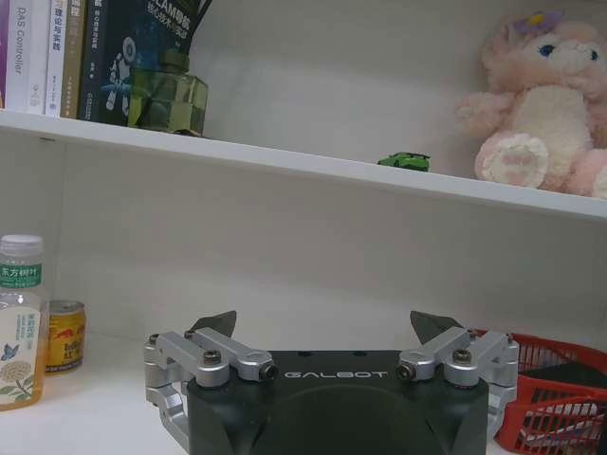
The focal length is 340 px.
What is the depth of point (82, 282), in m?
0.572
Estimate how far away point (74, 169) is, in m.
0.553
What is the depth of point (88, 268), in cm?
56.9
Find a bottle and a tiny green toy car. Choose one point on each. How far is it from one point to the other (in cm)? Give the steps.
Bottle: at (24, 299), depth ≈ 37.7 cm
Tiny green toy car: at (413, 161), depth ≈ 37.0 cm
Difference in the image plane ≈ 45.6 cm
Depth difference = 37.7 - 37.0 = 0.7 cm
Distance = √(difference in the image plane² + depth difference²) = √(45.6² + 0.7²) = 45.6 cm
